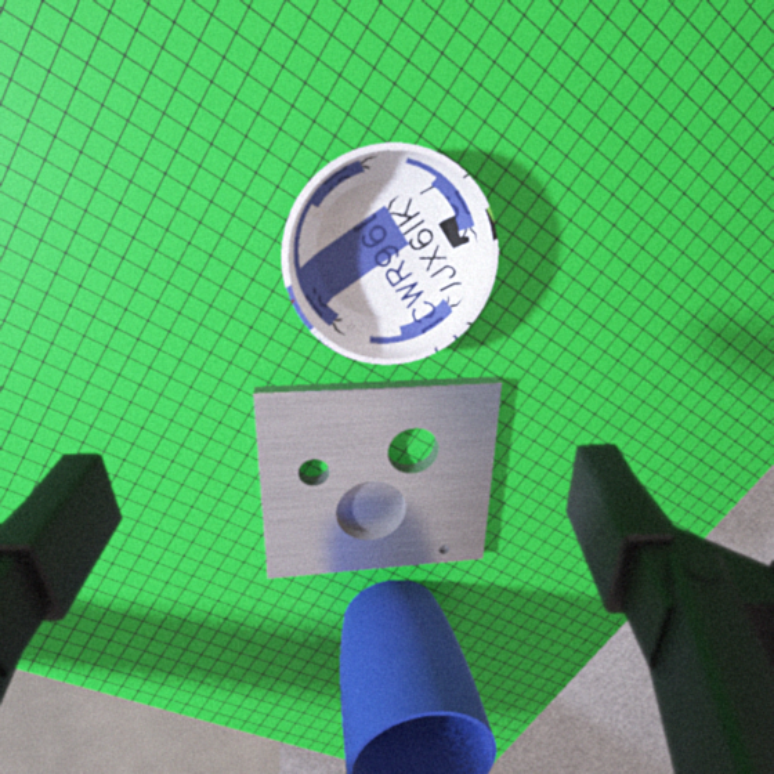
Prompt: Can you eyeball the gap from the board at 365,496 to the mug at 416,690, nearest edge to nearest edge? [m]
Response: approximately 0.015 meters

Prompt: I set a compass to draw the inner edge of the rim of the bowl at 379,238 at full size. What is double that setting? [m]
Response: approximately 0.084 meters

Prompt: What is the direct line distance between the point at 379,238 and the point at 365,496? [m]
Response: approximately 0.137 meters

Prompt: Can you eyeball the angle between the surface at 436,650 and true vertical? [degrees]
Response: approximately 2 deg

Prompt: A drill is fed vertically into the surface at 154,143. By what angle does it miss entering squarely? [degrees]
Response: approximately 0 deg

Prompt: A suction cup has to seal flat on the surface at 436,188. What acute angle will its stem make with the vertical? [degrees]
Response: approximately 44 deg

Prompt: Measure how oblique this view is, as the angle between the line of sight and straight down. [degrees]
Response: approximately 25 deg

